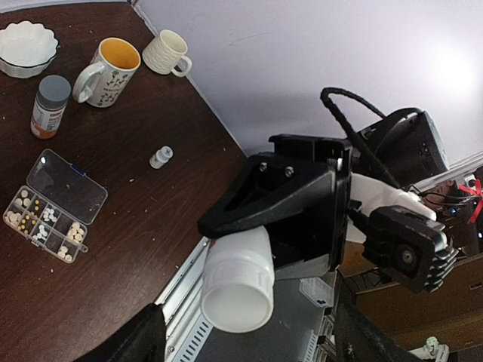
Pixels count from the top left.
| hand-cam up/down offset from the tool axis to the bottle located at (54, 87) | up 11 centimetres |
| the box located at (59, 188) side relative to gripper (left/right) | left |
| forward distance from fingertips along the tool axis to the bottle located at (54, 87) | 24 centimetres |
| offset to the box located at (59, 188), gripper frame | left 30 centimetres, down 5 centimetres, forward 23 centimetres |
